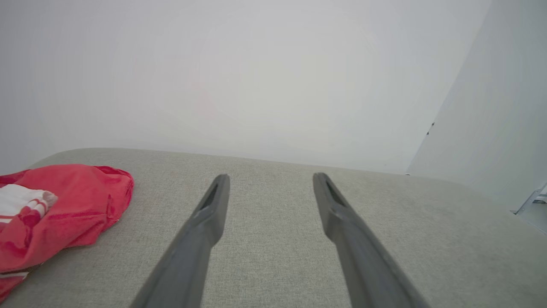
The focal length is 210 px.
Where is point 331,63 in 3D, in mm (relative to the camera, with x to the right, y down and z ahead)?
(161, -232, 568)

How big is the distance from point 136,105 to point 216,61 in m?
0.23

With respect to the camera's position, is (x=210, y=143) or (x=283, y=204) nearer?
(x=283, y=204)

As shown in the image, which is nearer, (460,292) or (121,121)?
(460,292)

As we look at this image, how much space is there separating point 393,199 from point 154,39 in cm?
61.1

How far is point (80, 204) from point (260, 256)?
0.656 ft

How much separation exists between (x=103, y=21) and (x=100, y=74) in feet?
0.38

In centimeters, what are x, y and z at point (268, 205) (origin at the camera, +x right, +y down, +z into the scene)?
(-0.7, 8.8, 32.3)

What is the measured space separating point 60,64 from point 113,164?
303 millimetres

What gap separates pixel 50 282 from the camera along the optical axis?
0.19 m

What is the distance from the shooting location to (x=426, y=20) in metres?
0.57

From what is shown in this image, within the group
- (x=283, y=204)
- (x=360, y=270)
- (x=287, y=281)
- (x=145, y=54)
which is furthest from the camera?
(x=145, y=54)

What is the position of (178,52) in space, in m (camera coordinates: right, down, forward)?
(-0.221, -0.227, 0.490)

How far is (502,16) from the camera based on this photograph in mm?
548

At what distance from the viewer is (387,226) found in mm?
324

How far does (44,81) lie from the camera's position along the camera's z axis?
0.46 metres

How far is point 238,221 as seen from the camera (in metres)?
0.29

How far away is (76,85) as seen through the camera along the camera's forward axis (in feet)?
1.56

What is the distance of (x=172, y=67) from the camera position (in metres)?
0.50

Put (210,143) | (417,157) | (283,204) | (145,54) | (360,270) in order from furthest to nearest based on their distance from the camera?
(417,157), (210,143), (145,54), (283,204), (360,270)

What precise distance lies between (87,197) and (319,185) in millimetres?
260

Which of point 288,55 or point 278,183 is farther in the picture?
point 288,55

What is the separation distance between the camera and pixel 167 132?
561 millimetres
